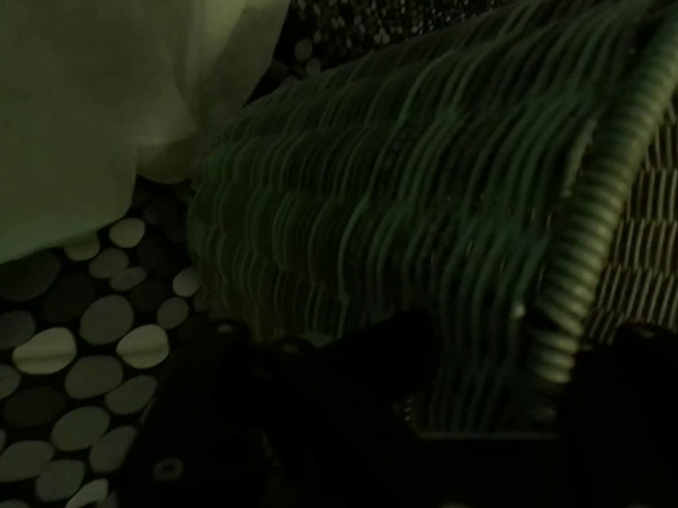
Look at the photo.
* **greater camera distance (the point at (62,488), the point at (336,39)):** point at (336,39)
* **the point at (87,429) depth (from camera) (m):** 0.466
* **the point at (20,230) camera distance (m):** 0.351
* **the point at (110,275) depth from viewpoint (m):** 0.442
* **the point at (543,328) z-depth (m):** 0.110
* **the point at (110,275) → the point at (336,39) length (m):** 0.332
